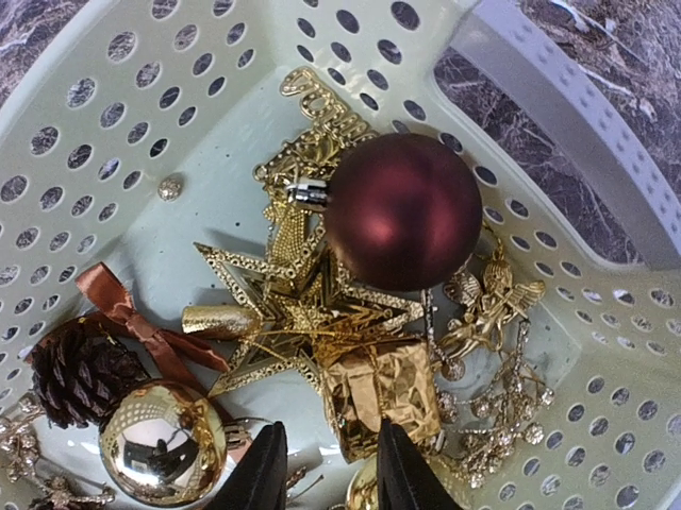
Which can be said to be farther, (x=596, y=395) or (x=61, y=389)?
(x=596, y=395)

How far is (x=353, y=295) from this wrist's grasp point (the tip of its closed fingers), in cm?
5.3

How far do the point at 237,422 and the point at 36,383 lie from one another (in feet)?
0.273

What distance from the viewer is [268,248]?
13.6 cm

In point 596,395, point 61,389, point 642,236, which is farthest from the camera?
point 596,395

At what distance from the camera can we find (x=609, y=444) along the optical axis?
0.101m

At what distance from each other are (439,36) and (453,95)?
0.019m

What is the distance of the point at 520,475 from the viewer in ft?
0.409

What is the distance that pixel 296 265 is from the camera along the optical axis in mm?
130

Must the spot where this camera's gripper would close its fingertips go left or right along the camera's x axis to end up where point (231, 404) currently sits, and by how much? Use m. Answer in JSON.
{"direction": "left", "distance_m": 0.041}

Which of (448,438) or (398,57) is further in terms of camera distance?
(448,438)

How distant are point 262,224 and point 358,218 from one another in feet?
0.177

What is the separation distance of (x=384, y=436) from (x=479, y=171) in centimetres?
8.2

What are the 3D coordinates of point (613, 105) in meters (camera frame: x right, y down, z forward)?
(0.152, -0.081, 0.144)

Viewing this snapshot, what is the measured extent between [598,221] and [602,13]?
7.13 inches

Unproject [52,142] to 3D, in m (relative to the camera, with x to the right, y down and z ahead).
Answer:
(-0.070, -0.028, 0.070)

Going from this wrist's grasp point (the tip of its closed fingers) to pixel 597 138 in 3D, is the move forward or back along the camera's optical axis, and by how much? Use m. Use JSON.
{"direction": "back", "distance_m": 0.034}

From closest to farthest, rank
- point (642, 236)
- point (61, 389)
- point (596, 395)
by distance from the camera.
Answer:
point (642, 236), point (61, 389), point (596, 395)

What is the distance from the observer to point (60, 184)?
0.270ft

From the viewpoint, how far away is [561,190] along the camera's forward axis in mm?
82

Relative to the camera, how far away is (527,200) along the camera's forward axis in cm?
9.7

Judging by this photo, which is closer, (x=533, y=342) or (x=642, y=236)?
(x=642, y=236)

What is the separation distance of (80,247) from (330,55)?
11.1 cm

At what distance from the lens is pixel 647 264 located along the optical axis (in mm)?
71

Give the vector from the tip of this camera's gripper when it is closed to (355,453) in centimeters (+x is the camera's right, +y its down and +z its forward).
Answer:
(0.8, 1.2, 1.3)

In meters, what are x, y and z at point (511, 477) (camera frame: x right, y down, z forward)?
(0.080, 0.098, 0.128)

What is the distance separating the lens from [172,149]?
0.124m
